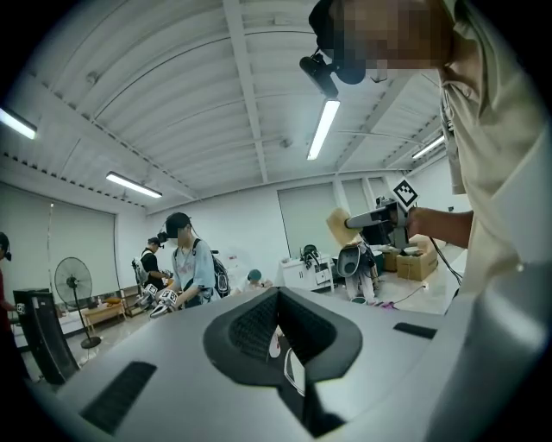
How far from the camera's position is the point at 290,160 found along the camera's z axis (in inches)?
105.12

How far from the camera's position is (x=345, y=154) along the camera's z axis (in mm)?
2585

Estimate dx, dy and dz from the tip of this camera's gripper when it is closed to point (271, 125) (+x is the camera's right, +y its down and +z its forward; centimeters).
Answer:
(-8.1, -147.9, 154.6)

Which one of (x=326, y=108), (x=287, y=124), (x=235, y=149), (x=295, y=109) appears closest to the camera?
(x=326, y=108)

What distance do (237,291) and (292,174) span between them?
109.92 inches

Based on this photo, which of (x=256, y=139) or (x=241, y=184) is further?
(x=241, y=184)

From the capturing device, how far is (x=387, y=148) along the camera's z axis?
2434 mm

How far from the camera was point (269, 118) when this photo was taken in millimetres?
1523

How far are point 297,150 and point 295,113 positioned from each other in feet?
2.951

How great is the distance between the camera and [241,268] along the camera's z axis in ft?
9.188

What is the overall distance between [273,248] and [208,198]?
2174 mm

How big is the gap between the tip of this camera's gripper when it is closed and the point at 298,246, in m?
3.144

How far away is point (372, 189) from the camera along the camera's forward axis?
3369 millimetres

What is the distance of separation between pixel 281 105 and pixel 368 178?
3.490 metres

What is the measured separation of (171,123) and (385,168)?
5.120 m

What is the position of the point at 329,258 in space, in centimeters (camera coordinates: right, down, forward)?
(113.4, 76.8, 257.9)

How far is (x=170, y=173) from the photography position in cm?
205.6

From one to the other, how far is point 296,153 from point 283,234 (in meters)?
1.845

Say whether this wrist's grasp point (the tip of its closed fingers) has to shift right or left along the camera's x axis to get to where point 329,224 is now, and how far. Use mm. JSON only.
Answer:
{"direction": "right", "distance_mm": 133}

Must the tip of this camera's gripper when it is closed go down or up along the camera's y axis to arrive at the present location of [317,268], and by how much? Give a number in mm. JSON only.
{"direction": "down", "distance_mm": 899}

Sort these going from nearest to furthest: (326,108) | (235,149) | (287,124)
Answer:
(326,108), (287,124), (235,149)

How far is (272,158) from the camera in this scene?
8.236 feet

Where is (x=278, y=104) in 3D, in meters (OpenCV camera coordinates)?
(0.025, -1.496, 1.322)

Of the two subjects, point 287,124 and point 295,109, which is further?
point 287,124

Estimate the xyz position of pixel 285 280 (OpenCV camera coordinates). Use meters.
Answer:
(0.193, 1.171, 2.453)

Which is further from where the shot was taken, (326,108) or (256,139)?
(256,139)

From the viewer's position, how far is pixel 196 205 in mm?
3187
